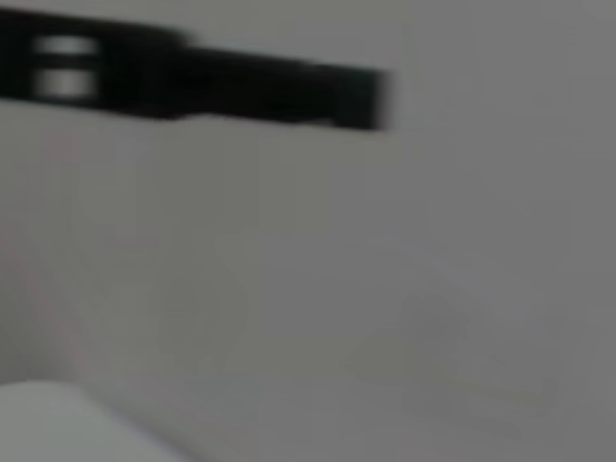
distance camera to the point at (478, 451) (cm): 59.9
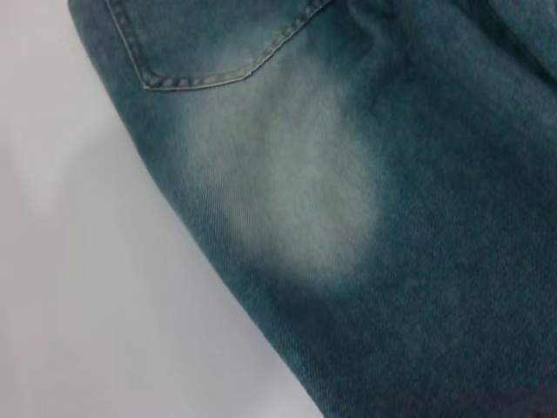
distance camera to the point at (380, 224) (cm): 24.3
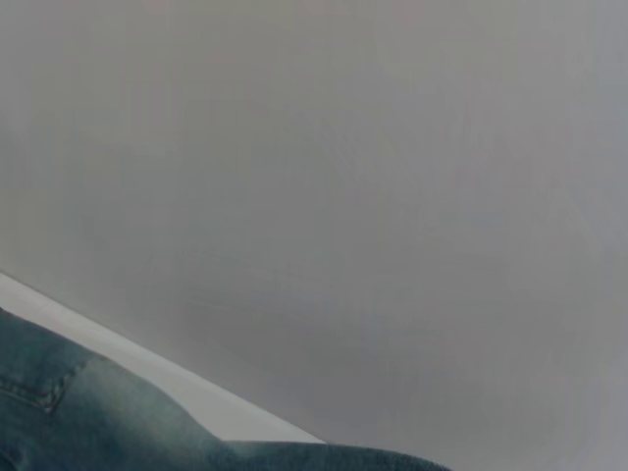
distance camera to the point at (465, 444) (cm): 34.8
